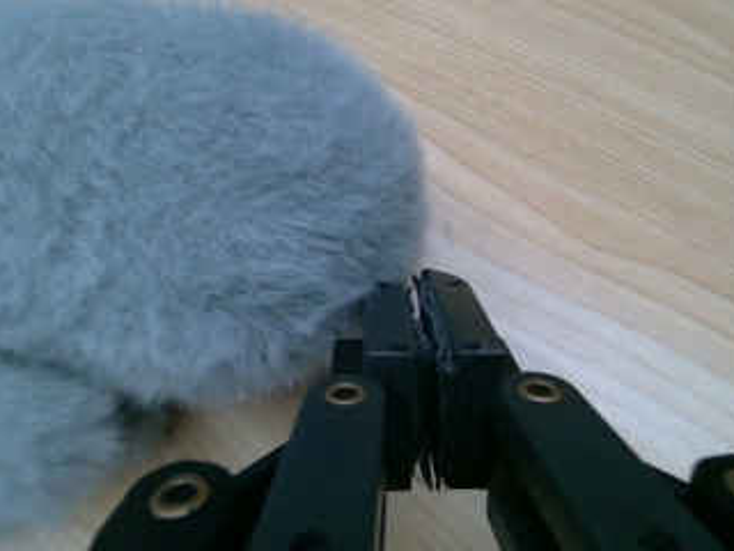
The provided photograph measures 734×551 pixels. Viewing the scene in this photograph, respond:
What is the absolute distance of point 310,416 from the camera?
0.063 m

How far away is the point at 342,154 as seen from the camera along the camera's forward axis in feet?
0.327

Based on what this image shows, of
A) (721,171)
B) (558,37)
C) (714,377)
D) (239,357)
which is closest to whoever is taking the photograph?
(239,357)

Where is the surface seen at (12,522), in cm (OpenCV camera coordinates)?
(-6.3, 4.4, 8.9)

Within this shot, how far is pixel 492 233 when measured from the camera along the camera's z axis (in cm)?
14.7

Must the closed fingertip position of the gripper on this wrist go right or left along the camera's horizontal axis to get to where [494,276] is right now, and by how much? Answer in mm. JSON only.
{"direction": "right", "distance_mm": 26}

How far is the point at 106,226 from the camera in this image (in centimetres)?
10.3

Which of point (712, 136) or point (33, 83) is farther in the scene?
point (712, 136)

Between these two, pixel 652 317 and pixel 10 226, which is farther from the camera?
pixel 652 317

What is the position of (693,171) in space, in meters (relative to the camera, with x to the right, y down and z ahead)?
(0.103, -0.033, 0.155)

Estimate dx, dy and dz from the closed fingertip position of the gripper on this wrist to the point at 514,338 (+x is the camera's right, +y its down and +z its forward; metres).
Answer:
(0.029, 0.010, 0.019)

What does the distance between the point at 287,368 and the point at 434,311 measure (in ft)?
0.096

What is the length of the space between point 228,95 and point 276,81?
11mm

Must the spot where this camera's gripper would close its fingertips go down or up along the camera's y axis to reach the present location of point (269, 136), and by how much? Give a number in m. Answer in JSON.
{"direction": "up", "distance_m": 0.033}

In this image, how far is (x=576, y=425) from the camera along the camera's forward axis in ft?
0.200

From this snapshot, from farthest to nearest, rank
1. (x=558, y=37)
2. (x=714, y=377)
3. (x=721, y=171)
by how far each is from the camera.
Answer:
(x=558, y=37), (x=721, y=171), (x=714, y=377)

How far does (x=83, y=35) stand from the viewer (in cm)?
9.8

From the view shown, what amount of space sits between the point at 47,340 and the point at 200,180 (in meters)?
0.039

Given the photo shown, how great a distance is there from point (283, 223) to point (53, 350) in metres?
0.046

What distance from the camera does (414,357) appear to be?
75 mm

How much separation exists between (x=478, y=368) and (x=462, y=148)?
10.6 centimetres

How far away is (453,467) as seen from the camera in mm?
75

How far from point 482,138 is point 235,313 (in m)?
0.110

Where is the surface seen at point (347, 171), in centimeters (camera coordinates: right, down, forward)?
(-0.4, -2.1, 9.9)

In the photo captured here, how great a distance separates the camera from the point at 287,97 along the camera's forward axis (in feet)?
0.332

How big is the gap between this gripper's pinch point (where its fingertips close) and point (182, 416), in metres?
0.064
